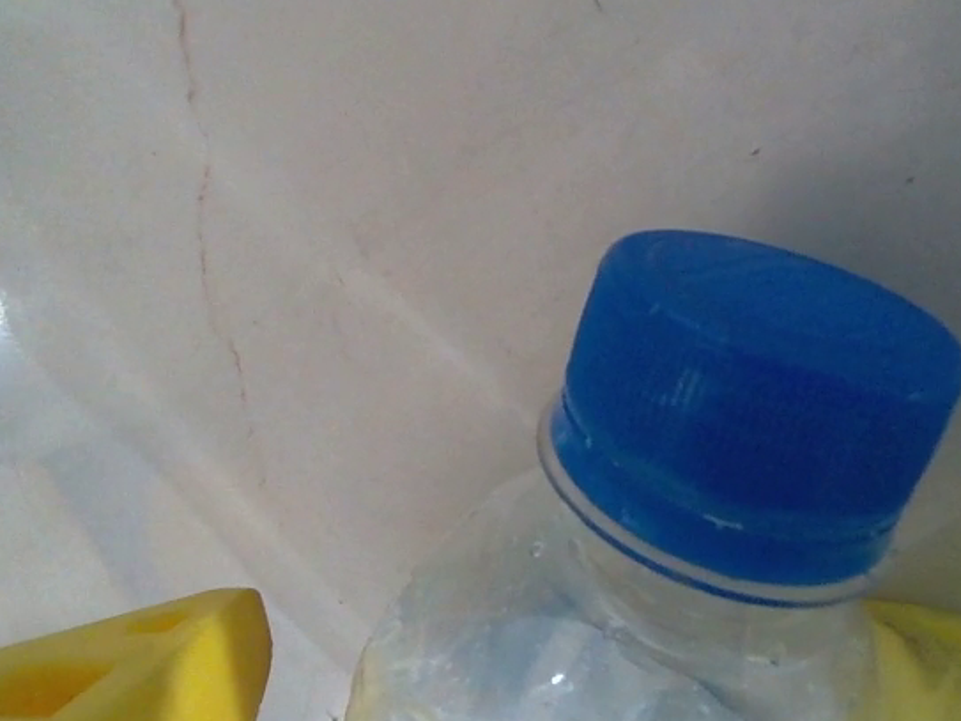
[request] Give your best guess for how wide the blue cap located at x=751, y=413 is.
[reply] Maybe 3.7 centimetres.
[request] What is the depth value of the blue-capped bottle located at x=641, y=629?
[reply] Approximately 7.7 centimetres.
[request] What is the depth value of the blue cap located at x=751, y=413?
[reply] Approximately 6.3 centimetres.
